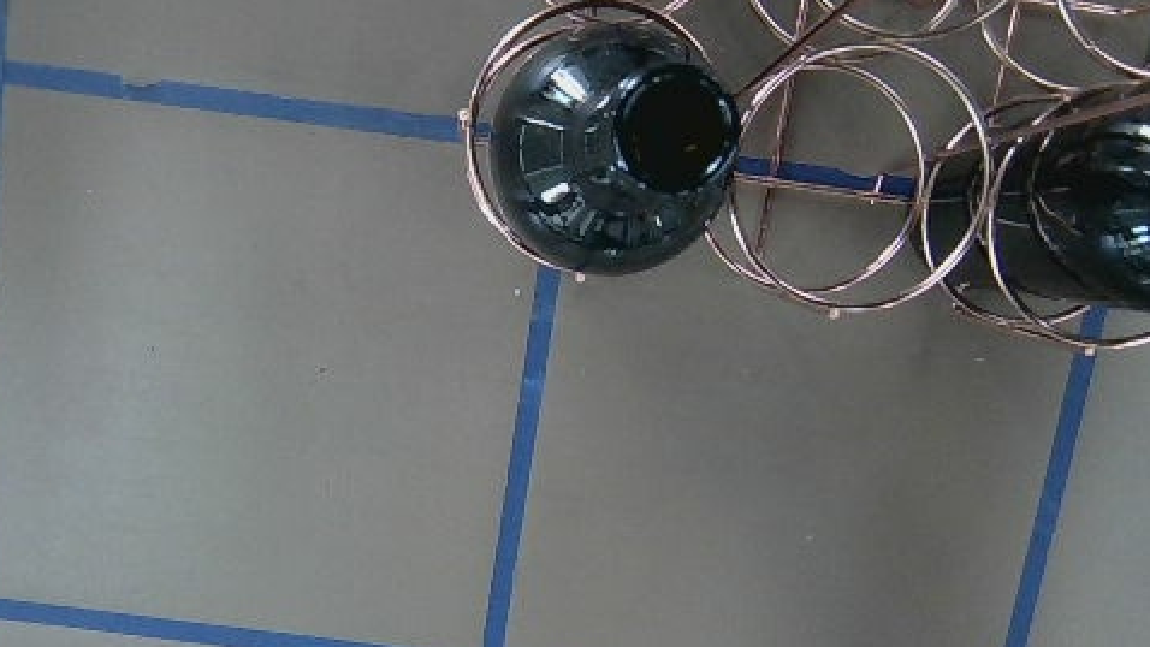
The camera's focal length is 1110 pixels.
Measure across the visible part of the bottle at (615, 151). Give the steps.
True size ≈ 6.9 cm
Opposite edges: (615, 25), (615, 272)
Size in the image = 272 - 25 = 247 px
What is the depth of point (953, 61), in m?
0.463
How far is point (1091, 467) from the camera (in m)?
0.498
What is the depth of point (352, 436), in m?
0.497
